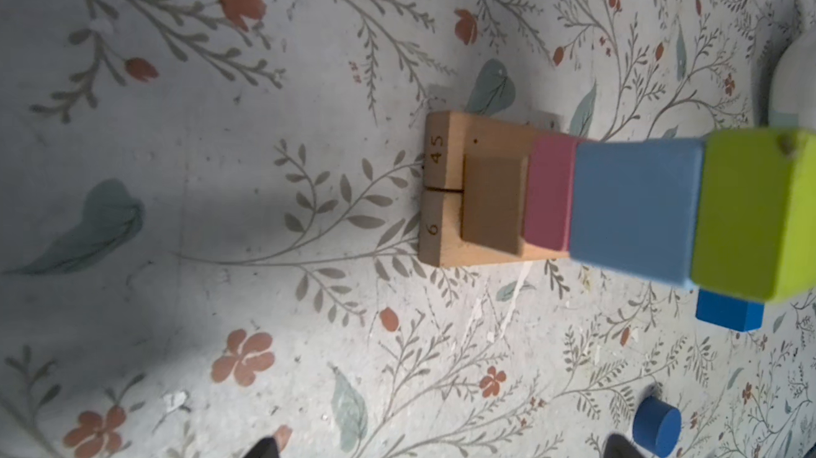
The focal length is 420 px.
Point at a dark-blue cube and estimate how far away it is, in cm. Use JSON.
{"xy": [723, 310], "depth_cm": 27.9}
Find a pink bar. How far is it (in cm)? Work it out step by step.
Location: (553, 150)
Endpoints: (526, 188), (572, 194)
Span in pixels = √((572 − 526)² + (194 − 188)²) = 46 px
Physical span ≈ 1.3 cm
Depth = focal length × physical span / span in pixels = 420 × 1.3 / 46 = 11.9 cm
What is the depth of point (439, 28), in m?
0.150
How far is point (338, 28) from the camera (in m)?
0.130
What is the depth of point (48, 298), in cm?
9.8
